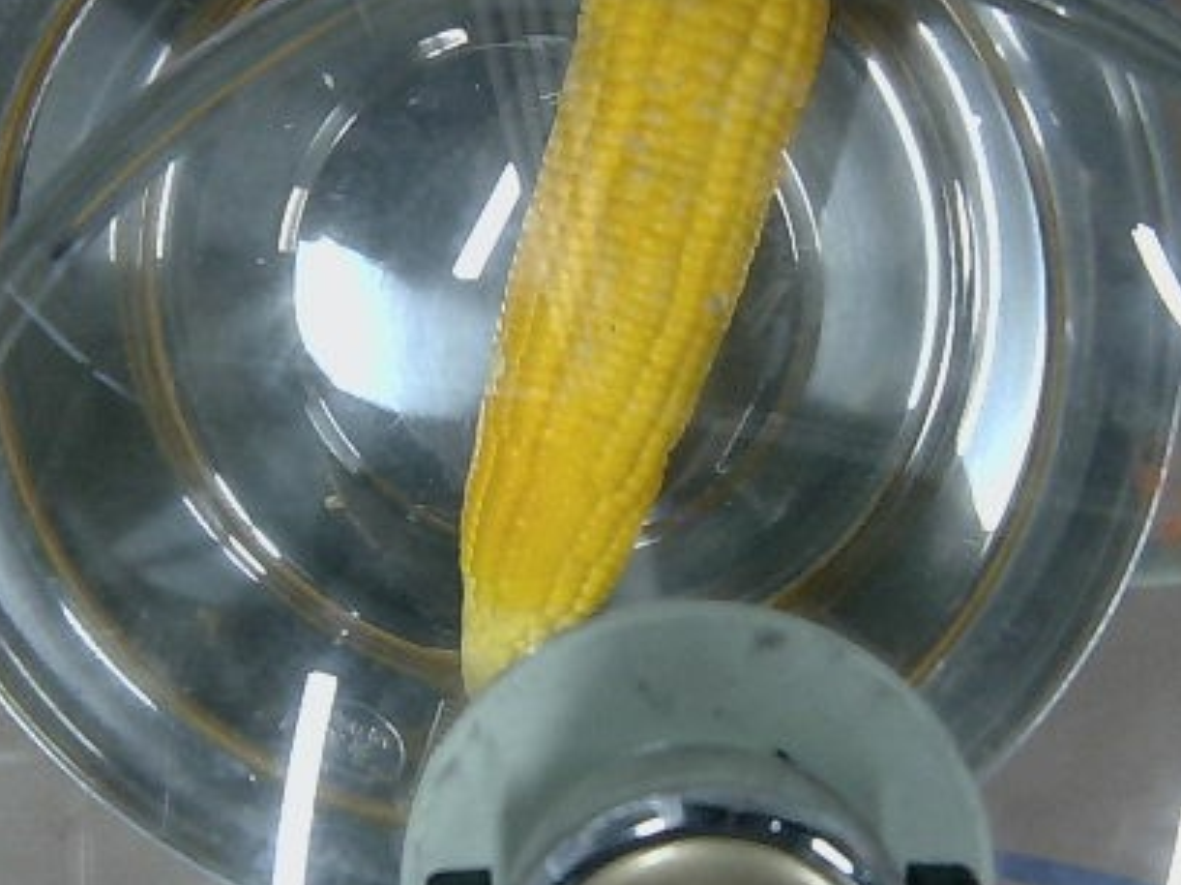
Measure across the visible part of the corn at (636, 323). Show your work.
True size: about 4.7 cm
Edge pixels: (508, 289), (721, 346)
Size in pixels = sqrt((721 - 508)^2 + (346 - 289)^2) = 220 px
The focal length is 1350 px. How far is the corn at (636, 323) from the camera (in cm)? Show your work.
Distance from the camera = focal length * true size / size in pixels = 1350 * 4.7 / 220 = 28.8 cm
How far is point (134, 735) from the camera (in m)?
0.265
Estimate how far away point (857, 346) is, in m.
0.325
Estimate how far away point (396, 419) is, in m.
0.296
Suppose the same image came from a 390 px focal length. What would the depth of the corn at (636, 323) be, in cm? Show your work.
Distance from the camera = focal length * true size / size in pixels = 390 * 4.7 / 220 = 8.3 cm
